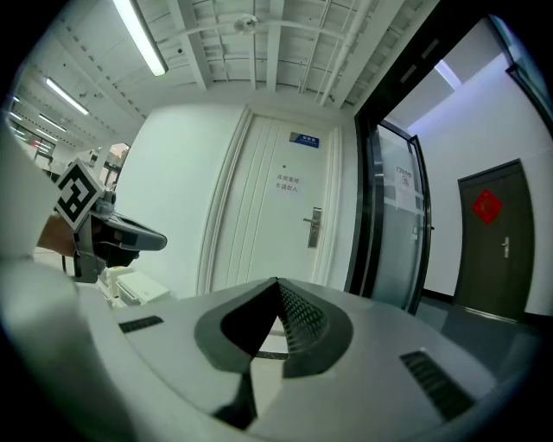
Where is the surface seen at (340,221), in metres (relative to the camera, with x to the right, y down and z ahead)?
(0.539, 0.030, 1.059)

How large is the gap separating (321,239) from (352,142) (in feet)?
3.574

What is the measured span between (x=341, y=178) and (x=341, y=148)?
32.3cm

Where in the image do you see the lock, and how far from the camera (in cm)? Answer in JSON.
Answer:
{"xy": [315, 227], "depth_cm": 106.4}

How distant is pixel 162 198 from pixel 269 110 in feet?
4.641

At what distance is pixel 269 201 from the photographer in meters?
1.078

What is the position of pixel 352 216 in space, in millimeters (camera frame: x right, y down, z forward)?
(667, -15, 1072)

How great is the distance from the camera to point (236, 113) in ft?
3.757

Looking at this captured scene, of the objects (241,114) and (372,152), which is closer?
(372,152)

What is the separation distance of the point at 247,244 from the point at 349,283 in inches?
35.71

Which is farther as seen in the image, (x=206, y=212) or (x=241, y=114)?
(x=241, y=114)

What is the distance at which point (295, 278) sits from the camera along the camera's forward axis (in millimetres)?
1016

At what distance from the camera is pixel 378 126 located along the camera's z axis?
1015 mm

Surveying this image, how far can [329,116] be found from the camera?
1.201 m

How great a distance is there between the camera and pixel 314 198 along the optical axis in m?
1.101

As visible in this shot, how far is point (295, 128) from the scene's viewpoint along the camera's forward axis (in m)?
1.180

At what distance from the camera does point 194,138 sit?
108.7 centimetres
